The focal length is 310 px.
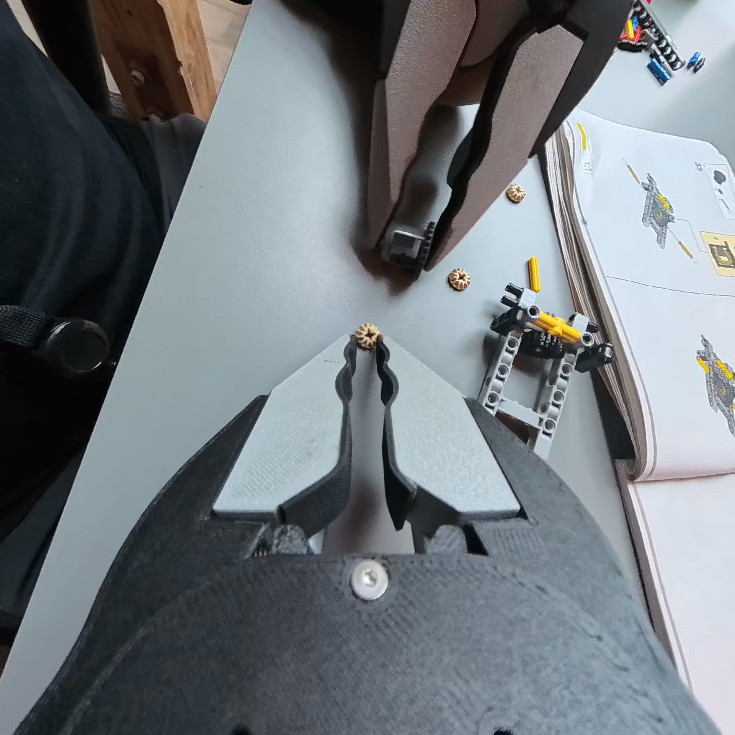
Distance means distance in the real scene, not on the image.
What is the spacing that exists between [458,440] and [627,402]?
0.148m

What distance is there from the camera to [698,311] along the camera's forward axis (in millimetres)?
213

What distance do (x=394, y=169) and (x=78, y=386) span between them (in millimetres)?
205

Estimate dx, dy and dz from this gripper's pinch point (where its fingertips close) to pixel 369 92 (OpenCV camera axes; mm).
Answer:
(2, -162, 44)

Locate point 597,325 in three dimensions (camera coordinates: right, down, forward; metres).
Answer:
(0.139, -0.025, 0.186)

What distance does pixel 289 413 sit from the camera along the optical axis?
8.9 cm

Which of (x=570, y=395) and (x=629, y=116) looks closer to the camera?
(x=570, y=395)

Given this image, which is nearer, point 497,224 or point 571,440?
point 571,440

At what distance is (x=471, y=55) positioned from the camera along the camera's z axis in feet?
0.466

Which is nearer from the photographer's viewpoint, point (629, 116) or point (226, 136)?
point (226, 136)

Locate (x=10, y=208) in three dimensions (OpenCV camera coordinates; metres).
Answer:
(-0.148, -0.066, 0.128)

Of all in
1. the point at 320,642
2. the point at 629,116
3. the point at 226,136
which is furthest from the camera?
the point at 629,116

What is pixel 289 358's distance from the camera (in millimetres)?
146

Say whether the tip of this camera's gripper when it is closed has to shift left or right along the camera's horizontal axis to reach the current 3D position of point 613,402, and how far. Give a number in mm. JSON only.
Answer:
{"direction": "right", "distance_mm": 147}

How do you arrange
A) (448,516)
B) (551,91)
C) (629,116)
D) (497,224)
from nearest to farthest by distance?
(448,516) → (551,91) → (497,224) → (629,116)

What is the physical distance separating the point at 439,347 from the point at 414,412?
8.4cm

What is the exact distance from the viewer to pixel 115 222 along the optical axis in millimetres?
179

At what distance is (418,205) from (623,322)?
5.48 inches

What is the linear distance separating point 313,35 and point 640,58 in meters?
0.306

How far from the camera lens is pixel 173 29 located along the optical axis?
683mm

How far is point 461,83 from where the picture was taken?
0.517 ft

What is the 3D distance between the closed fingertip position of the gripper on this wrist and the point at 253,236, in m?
0.077

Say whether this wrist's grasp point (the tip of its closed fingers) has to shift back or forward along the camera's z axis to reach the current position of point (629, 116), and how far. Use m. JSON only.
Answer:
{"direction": "forward", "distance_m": 0.105}

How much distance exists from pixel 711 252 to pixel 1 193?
1.398 ft

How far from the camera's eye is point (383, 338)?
0.423 ft

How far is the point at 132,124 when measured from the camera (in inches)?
10.94

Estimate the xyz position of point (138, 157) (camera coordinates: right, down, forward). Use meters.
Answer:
(-0.197, -0.180, 0.264)
